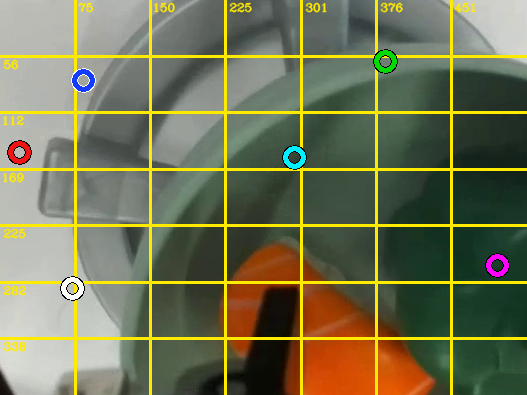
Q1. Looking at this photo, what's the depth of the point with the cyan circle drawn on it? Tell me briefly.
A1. Roughly 170 millimetres from the viewpoint.

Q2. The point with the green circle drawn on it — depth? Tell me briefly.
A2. I'd say 127 millimetres.

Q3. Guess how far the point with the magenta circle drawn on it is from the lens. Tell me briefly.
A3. The point with the magenta circle drawn on it sits about 144 millimetres away.

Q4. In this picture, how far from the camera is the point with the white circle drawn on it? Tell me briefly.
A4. The depth is 219 millimetres.

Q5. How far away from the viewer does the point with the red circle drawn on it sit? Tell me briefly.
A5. Close to 204 millimetres.

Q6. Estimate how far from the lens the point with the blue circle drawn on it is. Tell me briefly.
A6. It's roughly 199 millimetres from the lens.

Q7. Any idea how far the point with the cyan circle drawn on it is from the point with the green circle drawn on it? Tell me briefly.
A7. roughly 47 millimetres

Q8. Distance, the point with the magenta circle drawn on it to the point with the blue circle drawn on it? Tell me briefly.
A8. About 114 millimetres apart.

